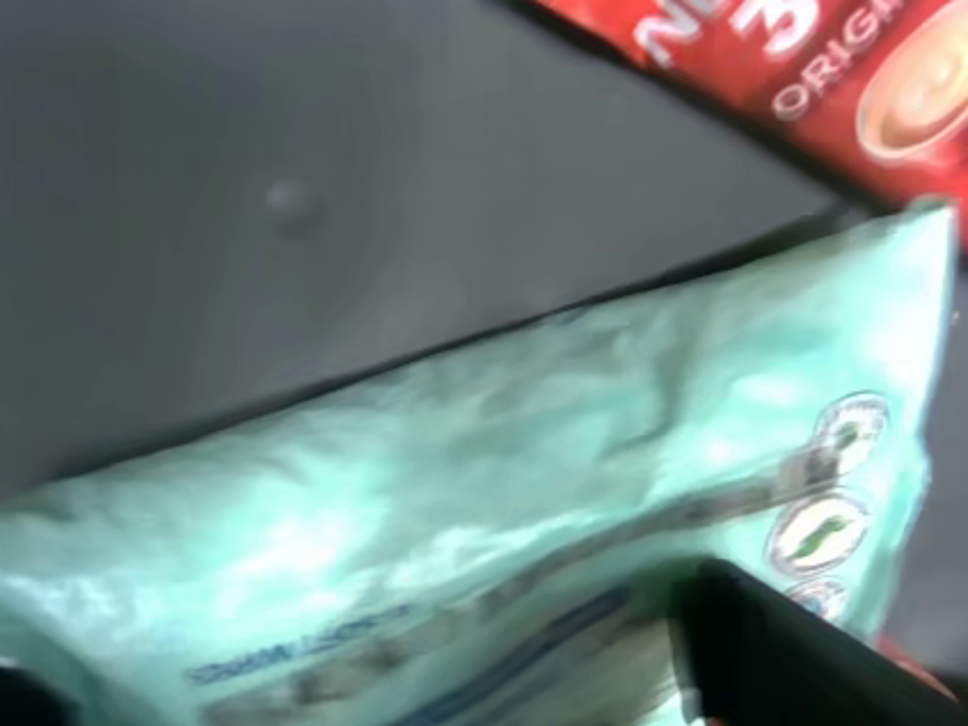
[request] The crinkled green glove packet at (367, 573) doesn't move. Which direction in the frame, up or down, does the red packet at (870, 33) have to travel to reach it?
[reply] Down.
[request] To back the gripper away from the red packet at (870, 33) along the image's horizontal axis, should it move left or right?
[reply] Left.
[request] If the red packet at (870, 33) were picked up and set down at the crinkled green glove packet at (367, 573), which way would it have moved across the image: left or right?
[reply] Left.
